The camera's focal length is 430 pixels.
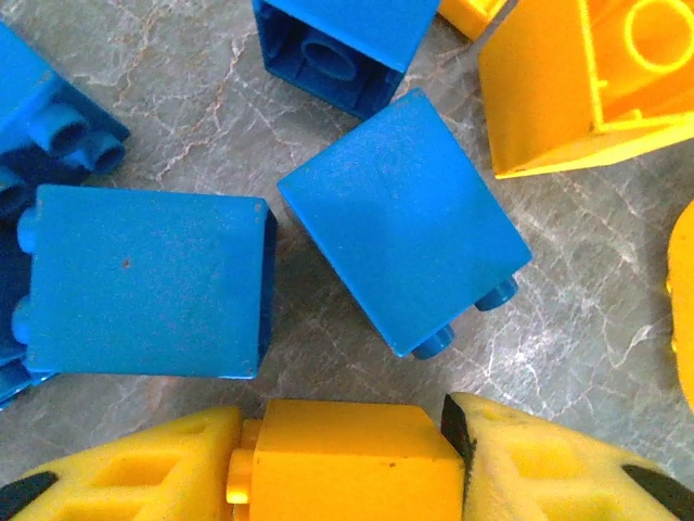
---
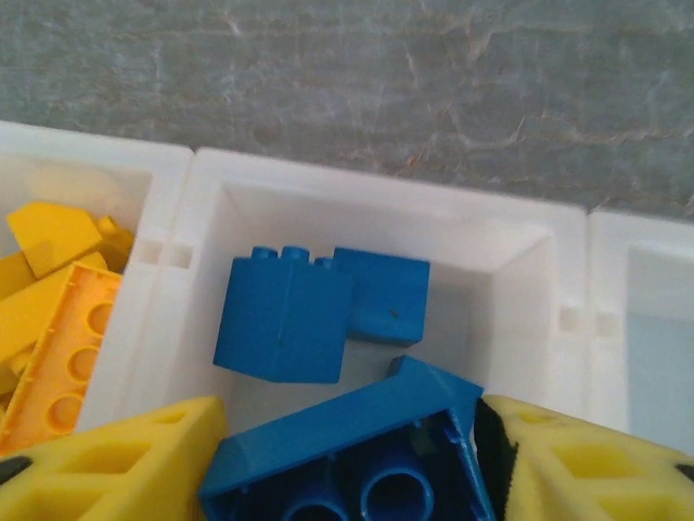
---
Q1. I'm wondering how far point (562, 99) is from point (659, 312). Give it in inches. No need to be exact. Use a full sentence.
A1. Between point (659, 312) and point (562, 99), the distance is 5 inches.

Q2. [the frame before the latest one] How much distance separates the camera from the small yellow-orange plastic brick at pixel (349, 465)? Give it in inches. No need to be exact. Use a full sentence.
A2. Looking through the camera, the small yellow-orange plastic brick at pixel (349, 465) is about 3 inches away.

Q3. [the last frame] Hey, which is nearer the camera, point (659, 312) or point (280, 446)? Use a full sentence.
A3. Comparing point (659, 312) with point (280, 446), the nearer to the camera is point (280, 446).

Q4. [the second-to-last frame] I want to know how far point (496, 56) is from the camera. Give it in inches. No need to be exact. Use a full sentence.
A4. The camera's distance to point (496, 56) comes out to 4 inches.

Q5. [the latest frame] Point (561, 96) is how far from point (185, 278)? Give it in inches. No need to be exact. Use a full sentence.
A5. The vector from point (185, 278) to point (561, 96) has a length of 9 inches.

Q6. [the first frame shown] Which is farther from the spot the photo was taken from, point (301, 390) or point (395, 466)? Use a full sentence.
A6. In terms of distance to the camera, between point (301, 390) and point (395, 466) the larger belongs to point (301, 390).

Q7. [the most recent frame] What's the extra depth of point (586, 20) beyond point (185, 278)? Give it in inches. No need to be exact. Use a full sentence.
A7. Point (586, 20) is more remote from the camera than point (185, 278) by 5 inches.

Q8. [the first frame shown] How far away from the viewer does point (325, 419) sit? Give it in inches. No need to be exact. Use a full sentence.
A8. The distance from the camera to point (325, 419) is 4 inches.

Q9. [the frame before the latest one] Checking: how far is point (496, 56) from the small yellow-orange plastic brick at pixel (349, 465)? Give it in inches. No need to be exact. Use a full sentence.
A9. Point (496, 56) and the small yellow-orange plastic brick at pixel (349, 465) sit about 4 inches from each other.

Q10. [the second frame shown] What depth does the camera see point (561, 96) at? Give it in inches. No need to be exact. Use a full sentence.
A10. The camera depth at point (561, 96) is 9 inches.

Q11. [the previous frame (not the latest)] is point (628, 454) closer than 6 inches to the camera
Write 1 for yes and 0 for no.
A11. 1

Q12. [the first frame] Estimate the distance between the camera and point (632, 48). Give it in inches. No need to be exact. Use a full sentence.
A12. The estimated depth of point (632, 48) from the camera is 3 inches.

